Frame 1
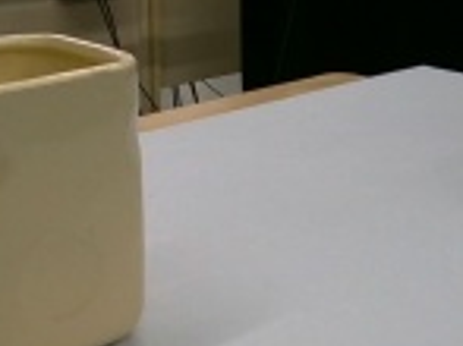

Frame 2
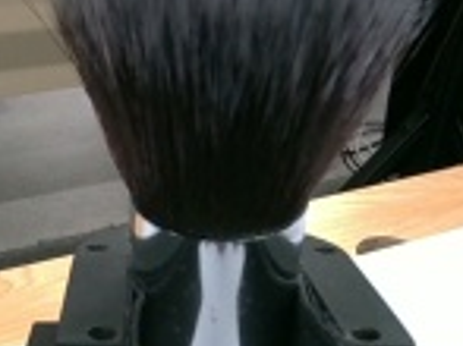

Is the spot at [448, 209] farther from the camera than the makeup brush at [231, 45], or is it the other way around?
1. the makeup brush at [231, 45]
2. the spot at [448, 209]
2. the spot at [448, 209]
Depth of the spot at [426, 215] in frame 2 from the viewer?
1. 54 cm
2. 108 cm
1. 54 cm
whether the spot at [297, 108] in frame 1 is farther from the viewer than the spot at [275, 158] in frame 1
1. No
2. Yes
2. Yes
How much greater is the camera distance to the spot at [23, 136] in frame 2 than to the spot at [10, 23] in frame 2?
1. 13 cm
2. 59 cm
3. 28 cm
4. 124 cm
2. 59 cm
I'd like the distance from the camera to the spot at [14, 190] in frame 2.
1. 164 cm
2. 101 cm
1. 164 cm
